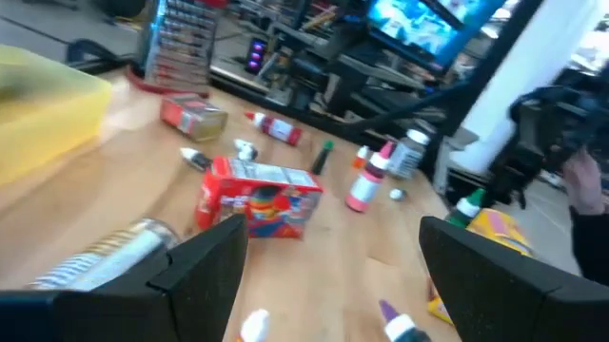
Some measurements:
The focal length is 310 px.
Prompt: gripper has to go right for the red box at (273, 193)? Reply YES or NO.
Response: NO

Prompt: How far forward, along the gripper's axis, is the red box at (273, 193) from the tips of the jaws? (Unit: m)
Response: Looks like 0.178 meters.

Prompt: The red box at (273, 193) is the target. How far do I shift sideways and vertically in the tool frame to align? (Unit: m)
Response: It's 0.043 meters left and 0.063 meters down.

